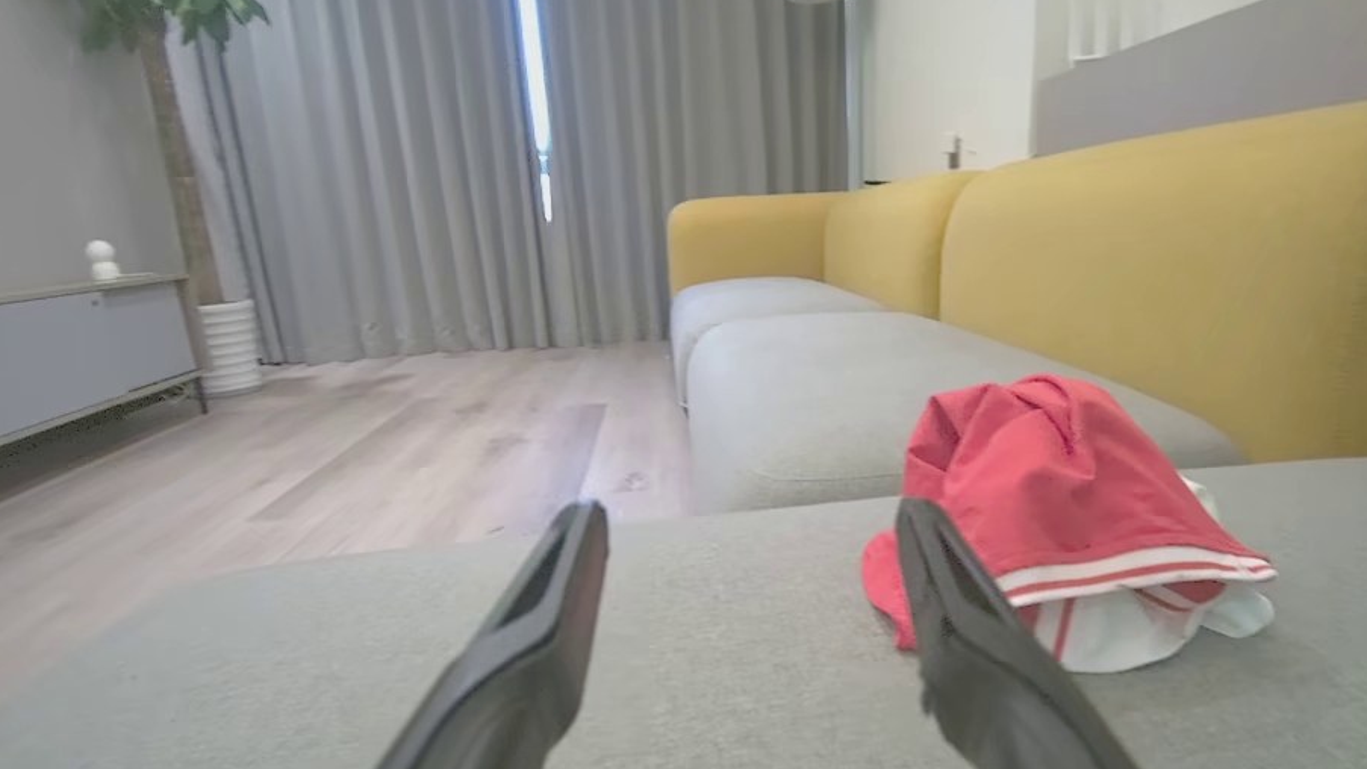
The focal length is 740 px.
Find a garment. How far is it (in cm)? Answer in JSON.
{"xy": [1113, 557], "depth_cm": 31.1}
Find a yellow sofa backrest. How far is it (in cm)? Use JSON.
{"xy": [1314, 270], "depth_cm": 73.6}
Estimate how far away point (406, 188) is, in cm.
352.1
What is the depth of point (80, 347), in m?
2.06
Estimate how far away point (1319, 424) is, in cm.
75.6
